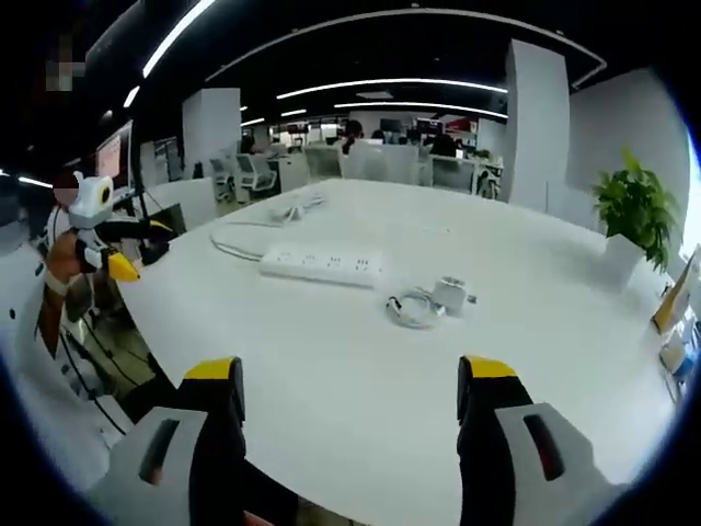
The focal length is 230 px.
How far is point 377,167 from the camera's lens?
130.3 centimetres

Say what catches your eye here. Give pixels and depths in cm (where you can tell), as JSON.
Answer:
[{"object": "potted plant", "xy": [632, 204]}, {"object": "charger", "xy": [449, 294], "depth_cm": 29.3}, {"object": "power strip", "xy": [321, 265], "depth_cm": 36.8}]

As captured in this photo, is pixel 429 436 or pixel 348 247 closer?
pixel 429 436

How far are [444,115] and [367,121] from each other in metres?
1.803

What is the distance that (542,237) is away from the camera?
0.548 m

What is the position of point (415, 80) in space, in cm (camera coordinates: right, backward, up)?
(133.1, -347.9, 367.8)

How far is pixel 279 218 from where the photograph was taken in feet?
2.167

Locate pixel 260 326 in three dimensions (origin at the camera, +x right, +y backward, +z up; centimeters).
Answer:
(-12.1, -28.7, -8.6)

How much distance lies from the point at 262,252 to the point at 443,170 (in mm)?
1795

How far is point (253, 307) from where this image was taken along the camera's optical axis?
0.320m

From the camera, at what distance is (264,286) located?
0.367 m

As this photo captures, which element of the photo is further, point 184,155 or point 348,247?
point 184,155

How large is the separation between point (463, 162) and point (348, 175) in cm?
101.9

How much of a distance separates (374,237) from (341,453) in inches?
17.44

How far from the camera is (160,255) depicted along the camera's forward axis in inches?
18.41

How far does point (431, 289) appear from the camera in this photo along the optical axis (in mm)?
351

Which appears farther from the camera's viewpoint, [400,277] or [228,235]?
[228,235]

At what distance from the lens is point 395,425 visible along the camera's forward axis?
17.2cm
